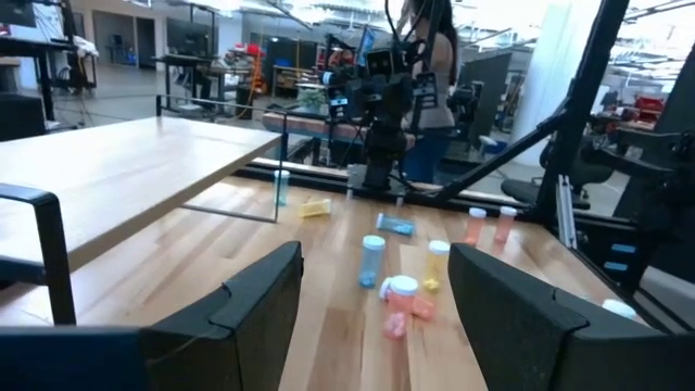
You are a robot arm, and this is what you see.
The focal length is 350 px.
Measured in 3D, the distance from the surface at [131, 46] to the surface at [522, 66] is 472 centimeters.
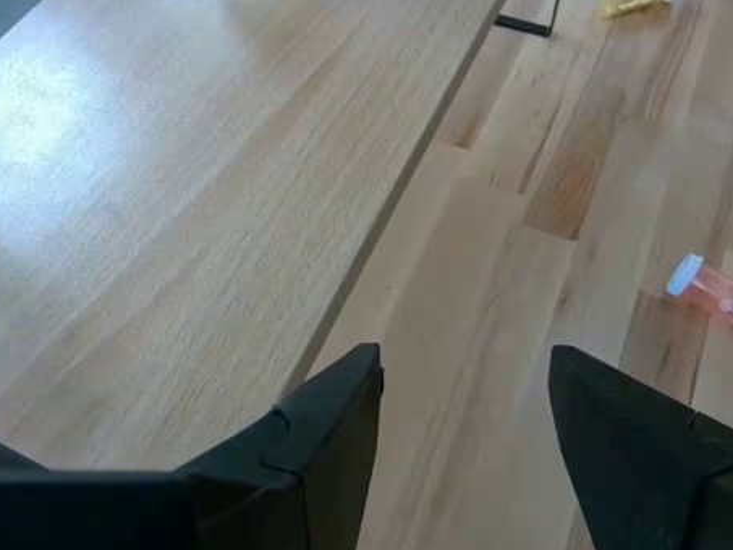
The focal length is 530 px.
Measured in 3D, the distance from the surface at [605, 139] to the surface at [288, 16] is 24 centimeters.
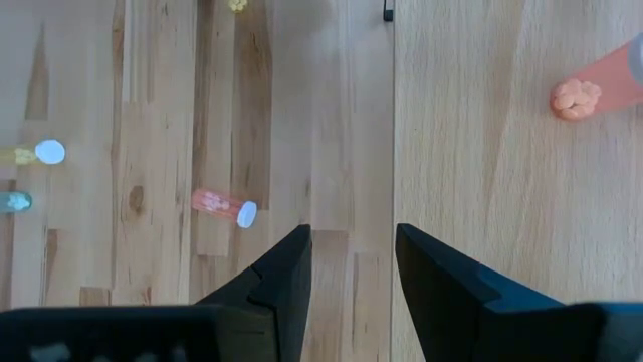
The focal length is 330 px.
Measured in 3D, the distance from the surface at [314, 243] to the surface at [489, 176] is 20 centimeters.
